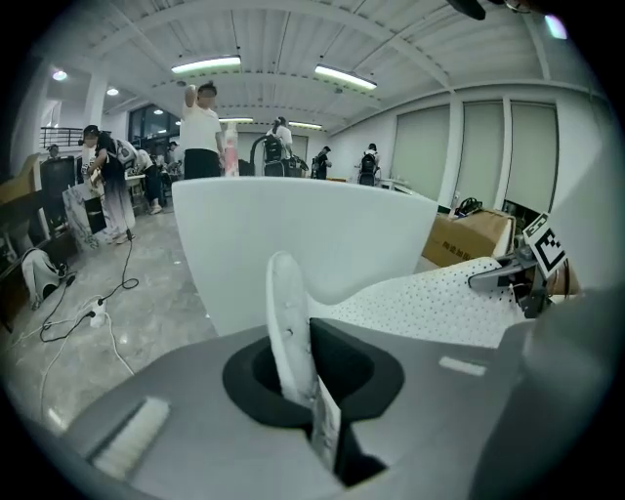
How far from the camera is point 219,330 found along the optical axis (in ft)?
1.358

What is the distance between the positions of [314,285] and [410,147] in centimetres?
408.9

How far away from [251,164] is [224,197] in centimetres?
76.9

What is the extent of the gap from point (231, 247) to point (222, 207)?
89mm

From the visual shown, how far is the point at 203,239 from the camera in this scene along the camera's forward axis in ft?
0.906

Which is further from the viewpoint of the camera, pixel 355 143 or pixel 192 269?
pixel 355 143

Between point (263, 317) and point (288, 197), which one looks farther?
point (263, 317)

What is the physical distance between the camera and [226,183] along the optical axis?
241 mm

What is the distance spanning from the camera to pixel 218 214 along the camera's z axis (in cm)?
26.1

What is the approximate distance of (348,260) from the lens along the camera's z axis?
1.255ft

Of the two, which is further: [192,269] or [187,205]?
[192,269]

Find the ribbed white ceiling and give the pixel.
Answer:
[292,29]

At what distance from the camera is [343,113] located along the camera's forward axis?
151.51 inches

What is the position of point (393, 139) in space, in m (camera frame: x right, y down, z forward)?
(2.194, -2.819, 3.005)

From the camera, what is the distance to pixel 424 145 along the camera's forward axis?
2.331 meters

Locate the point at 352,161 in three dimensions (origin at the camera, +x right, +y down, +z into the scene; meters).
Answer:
(1.537, -3.046, 4.679)

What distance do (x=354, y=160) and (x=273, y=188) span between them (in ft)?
17.818

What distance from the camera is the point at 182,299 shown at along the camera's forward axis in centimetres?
62.0
